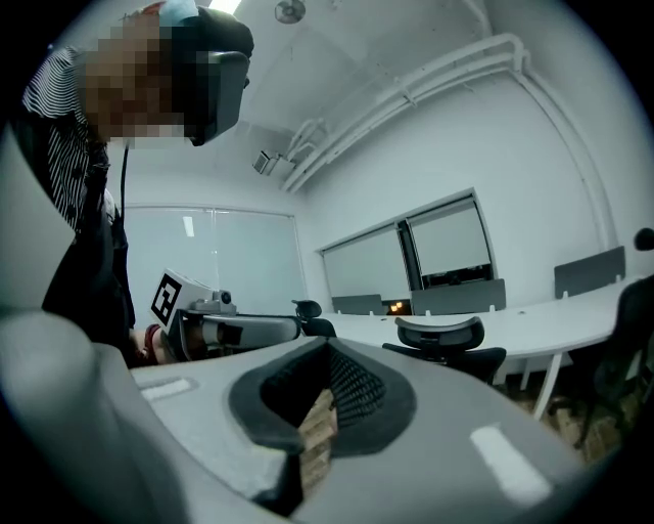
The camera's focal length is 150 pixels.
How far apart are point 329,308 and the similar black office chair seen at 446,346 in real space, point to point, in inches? 85.1
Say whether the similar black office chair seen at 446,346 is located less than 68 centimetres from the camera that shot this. Yep.
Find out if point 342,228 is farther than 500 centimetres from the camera Nope.
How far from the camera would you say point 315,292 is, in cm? 238.1
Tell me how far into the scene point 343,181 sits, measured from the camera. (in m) 2.030
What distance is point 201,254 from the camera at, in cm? 149.5
